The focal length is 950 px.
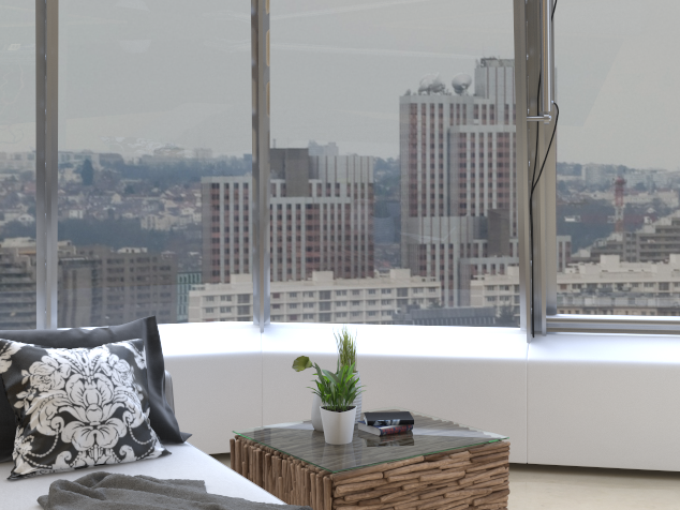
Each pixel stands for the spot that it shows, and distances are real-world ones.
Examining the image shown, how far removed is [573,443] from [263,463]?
186 centimetres

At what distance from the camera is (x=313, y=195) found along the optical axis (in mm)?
5795

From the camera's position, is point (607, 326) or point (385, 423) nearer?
point (385, 423)

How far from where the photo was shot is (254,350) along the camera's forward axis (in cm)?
563

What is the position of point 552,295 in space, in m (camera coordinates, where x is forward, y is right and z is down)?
(5.59, 1.26, 0.24)

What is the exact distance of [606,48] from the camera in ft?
16.7

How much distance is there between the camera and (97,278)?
5760 millimetres

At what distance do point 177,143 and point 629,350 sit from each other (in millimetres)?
2847

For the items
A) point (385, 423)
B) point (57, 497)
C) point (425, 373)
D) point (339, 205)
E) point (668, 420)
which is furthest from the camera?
point (339, 205)

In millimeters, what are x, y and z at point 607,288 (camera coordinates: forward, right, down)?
(5535, 1573, 199)

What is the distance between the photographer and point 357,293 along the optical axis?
19.5ft

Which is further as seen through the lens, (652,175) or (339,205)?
(339,205)

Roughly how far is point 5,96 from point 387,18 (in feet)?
7.05

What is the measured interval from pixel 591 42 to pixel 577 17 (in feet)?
0.51

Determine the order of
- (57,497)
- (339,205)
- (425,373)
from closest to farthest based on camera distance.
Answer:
(57,497) → (425,373) → (339,205)

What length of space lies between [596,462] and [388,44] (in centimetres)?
260

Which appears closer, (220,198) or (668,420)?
(668,420)

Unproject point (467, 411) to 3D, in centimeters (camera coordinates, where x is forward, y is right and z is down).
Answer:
(533, 71, 88)

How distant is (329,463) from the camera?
12.8 ft

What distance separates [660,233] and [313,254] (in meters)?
2.07

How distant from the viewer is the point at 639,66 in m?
5.09

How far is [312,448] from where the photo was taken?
4.17 m

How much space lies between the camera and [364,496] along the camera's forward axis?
3.87 metres
